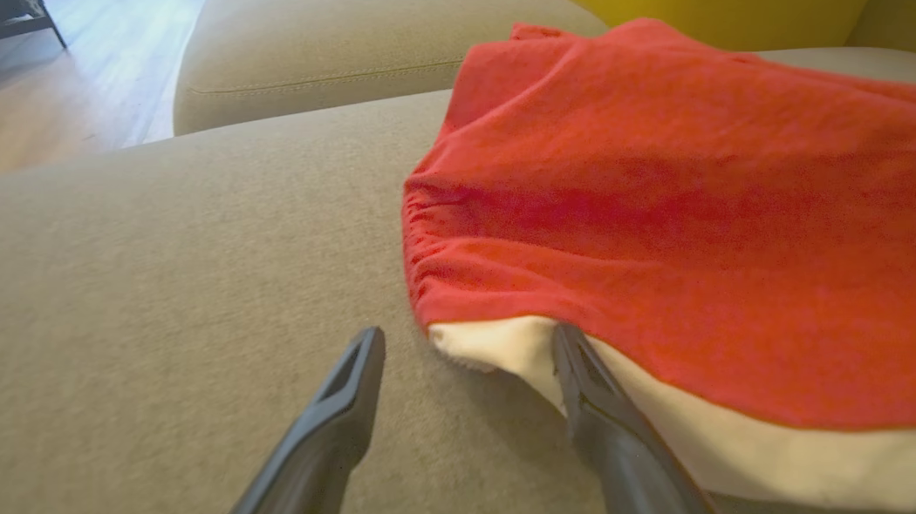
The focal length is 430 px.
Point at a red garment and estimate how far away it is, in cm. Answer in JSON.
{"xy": [734, 207], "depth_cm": 11.6}
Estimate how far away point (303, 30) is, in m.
0.49
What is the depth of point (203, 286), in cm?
16.7
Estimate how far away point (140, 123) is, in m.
1.06
